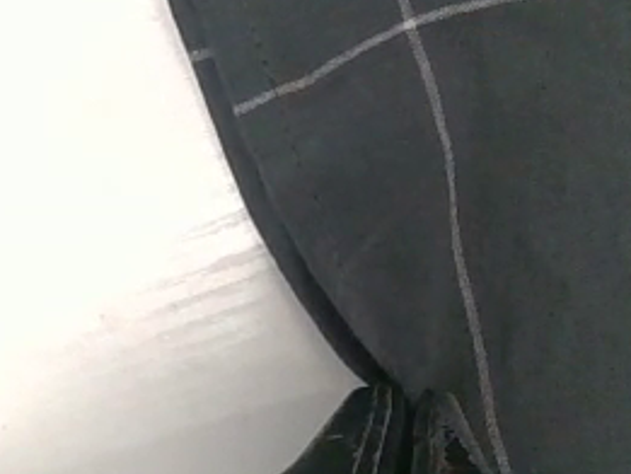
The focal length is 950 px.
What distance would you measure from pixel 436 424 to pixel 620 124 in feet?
0.197

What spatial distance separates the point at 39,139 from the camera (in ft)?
0.488

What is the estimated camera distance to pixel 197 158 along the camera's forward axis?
0.146 m

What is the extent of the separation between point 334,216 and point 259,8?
0.107 ft

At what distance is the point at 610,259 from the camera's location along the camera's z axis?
0.148 meters

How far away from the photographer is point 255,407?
0.487 ft

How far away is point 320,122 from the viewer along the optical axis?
146mm

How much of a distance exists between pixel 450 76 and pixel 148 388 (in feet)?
0.221

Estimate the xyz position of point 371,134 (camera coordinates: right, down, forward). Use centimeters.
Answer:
(0.9, -1.6, 14.7)

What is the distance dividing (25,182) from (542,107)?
8.0 cm

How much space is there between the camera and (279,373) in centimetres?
14.7

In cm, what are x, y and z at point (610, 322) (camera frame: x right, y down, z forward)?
(4.8, 1.4, 14.9)

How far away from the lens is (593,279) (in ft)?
0.487

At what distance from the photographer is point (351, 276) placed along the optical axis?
0.147 meters

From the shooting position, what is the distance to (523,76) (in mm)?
147

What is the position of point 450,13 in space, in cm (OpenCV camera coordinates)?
(2.1, -3.4, 14.6)

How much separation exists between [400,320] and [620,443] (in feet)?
0.138

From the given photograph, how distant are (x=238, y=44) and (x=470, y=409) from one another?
0.066 m
